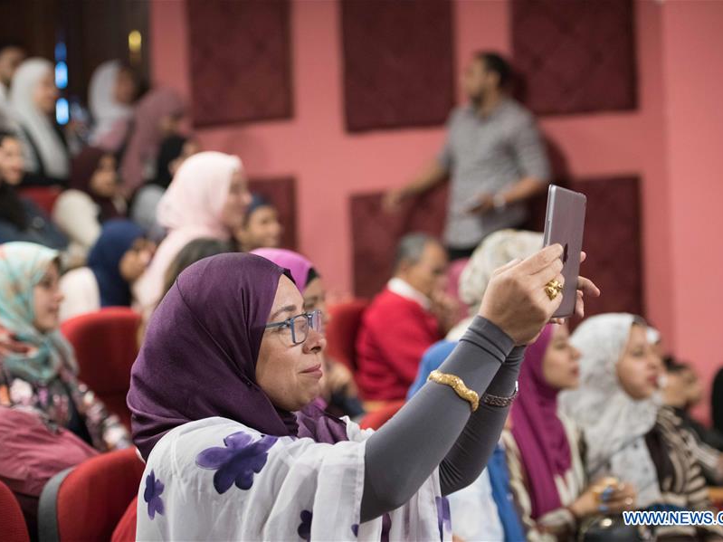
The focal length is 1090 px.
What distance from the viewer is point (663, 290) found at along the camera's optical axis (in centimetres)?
573

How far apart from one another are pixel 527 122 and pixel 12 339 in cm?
346

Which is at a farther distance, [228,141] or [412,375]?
[228,141]

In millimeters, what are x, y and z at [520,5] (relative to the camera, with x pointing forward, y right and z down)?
(5830, 850, -1415)

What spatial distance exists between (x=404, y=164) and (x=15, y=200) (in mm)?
2550

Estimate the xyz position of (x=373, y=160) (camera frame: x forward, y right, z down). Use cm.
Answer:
(622, 7, -63)

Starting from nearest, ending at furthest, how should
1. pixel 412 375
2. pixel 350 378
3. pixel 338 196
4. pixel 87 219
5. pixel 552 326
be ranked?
pixel 552 326, pixel 350 378, pixel 412 375, pixel 87 219, pixel 338 196

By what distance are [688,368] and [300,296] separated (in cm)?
300

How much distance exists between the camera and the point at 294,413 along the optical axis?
1548 millimetres

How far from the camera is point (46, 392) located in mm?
2723

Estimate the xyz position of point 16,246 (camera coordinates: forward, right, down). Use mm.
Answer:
(2892, -914, -65)

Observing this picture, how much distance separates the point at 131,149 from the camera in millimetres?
6153

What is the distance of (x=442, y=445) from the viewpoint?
133 cm

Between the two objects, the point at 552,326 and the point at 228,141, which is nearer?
the point at 552,326

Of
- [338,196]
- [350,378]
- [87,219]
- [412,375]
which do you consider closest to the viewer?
[350,378]

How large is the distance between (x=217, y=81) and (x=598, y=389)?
13.4ft

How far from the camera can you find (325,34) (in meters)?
6.29

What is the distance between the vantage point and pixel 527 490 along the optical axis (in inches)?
102

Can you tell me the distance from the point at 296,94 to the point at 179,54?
805 millimetres

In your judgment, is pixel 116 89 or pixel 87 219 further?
pixel 116 89

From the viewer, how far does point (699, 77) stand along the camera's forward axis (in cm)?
494

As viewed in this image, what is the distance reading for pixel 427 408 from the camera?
1.32 metres

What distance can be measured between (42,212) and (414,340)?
5.94 ft
